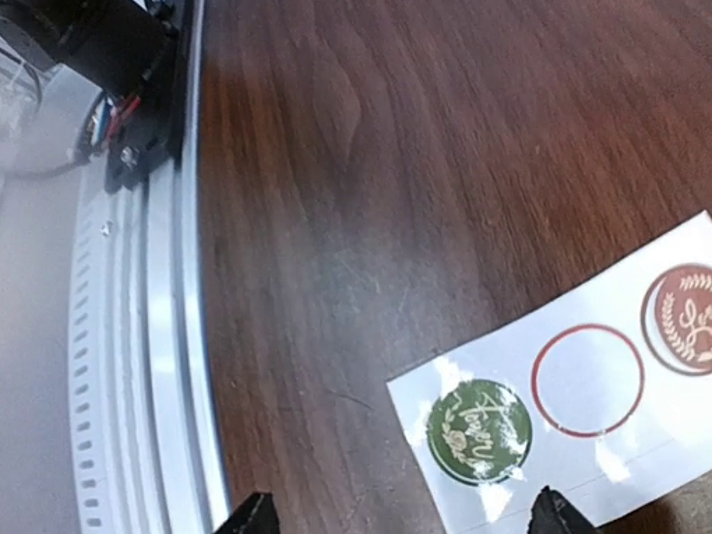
(1) In the frame, is the green seal near (478, 424) to the right or to the left of the brown seal near (691, 312)?
Solution: left
(2) As the frame is displayed, does the green seal near (478, 424) sit down or up from the brown seal near (691, 312)?
Solution: down
(3) Suppose the gripper extends 9cm forward. Do the fingertips end up beyond the point level with the brown seal near (691, 312)? Answer yes or no.
Solution: yes
